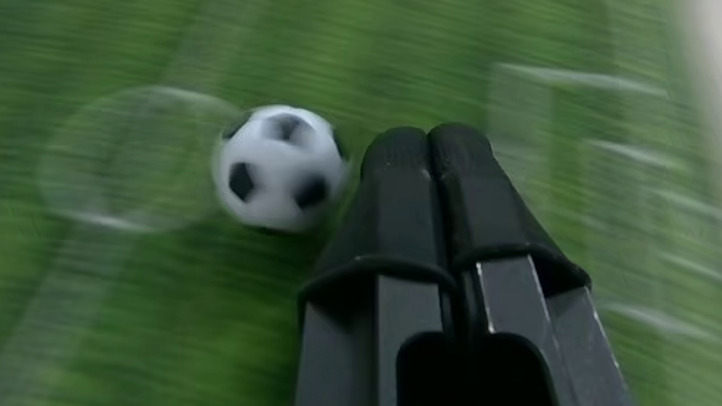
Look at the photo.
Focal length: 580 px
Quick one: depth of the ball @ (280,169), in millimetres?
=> Approximately 99mm.
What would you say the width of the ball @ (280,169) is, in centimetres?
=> Looks like 2.5cm.
